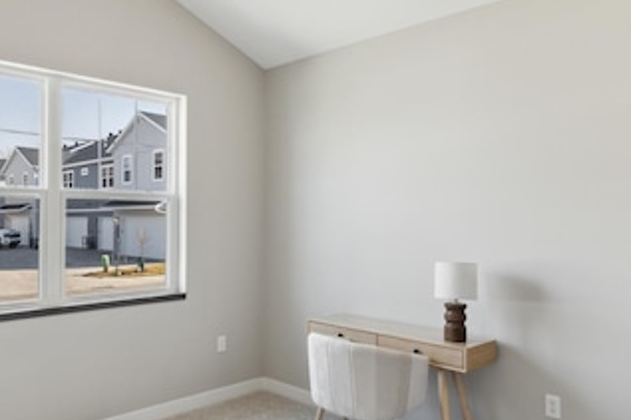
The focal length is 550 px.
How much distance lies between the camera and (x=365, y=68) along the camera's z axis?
3.95 meters

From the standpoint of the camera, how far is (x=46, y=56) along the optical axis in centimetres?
331

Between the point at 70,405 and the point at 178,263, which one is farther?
the point at 178,263

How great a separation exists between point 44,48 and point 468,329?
3.13m

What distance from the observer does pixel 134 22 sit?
376cm

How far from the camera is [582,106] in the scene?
3012mm

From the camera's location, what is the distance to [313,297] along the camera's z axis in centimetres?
428

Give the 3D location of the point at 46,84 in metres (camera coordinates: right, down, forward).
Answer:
(-1.74, -0.81, 3.41)

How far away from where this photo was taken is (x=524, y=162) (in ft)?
10.5

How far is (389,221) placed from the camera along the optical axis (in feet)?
12.5

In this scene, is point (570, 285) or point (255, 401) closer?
point (570, 285)

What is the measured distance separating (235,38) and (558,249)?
278cm

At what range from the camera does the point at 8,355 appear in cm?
309

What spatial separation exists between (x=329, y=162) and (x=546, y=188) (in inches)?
62.5

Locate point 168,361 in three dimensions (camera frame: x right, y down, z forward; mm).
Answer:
(-1094, 1113, 3913)

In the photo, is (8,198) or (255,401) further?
(255,401)

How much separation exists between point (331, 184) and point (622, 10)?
2.06 m

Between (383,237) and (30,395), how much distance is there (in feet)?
8.12

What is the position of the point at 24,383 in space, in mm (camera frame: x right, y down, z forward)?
(-1764, 1049, 3144)

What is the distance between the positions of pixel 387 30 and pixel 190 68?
1472 mm

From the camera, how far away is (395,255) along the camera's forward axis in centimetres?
379
